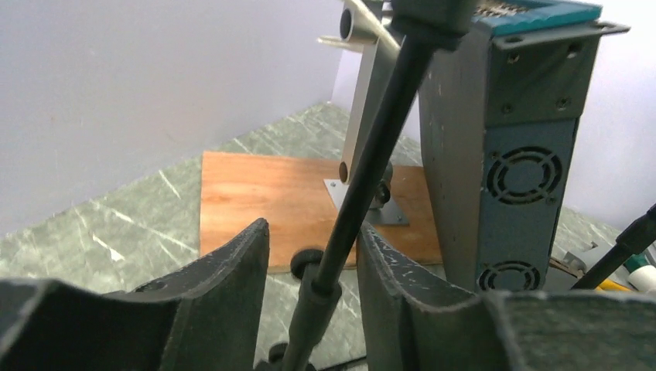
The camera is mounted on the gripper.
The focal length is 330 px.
Query: Tell me how far it is between the point at <381, 338> and the point at <529, 206>. Report lengths in m. A rough figure will do.
Result: 0.15
Query: Compute the depth of the point at <529, 206> in camera coordinates. Report lengths in m. A rough figure will do.
Result: 0.19
Query: Quick one: depth of the point at <381, 338> in m? A rough figure will do.
Result: 0.08
Query: Estimate the camera's range to the point at <177, 273>. Report lengths in m. A rough figure will do.
Result: 0.09
Query: I'd like to know which is nearer the camera: the point at <129, 150> or the point at <368, 249>.
Result: point at <368, 249>
Query: What's the straight distance from the point at <368, 249> over to the point at <177, 273> in m? A rough figure will do.
Result: 0.06
Query: For this image, determine the depth of the point at <512, 243>. Report lengths in m. A rough figure will do.
Result: 0.20
